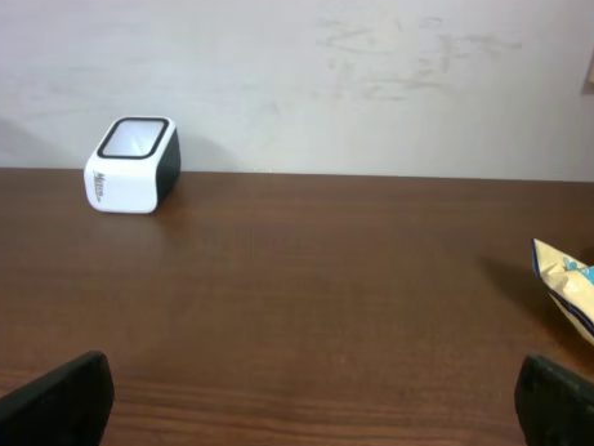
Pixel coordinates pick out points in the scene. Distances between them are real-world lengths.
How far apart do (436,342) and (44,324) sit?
325mm

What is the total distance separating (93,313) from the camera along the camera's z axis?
14.46 inches

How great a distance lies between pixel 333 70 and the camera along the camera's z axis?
22.03 inches

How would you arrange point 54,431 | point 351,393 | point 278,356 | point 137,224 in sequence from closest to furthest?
point 54,431 → point 351,393 → point 278,356 → point 137,224

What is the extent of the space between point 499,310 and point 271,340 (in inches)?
7.90

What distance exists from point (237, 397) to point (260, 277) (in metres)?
0.136

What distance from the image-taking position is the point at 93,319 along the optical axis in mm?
362

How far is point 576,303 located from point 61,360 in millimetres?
389

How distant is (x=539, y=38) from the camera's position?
1.680ft

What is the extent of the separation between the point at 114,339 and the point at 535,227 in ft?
1.503

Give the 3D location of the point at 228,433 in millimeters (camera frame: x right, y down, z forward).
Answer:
(-43, 134, 268)

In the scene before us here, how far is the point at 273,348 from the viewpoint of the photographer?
0.328 meters

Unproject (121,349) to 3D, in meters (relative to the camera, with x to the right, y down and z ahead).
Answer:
(-0.137, 0.099, 0.331)

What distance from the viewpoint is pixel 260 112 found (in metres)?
0.598

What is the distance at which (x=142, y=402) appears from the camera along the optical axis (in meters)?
0.289

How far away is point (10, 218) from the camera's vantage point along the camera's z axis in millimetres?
517

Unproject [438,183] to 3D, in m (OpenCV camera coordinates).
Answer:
(0.203, -0.056, 0.592)

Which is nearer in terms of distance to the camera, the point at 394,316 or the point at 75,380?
the point at 75,380

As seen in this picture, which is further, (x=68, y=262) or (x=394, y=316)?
(x=68, y=262)

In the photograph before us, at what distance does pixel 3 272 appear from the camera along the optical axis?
0.422m

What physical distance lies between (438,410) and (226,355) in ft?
0.521

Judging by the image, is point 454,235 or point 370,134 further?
point 370,134

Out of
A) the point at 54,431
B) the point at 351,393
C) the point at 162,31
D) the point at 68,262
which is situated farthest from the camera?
the point at 162,31
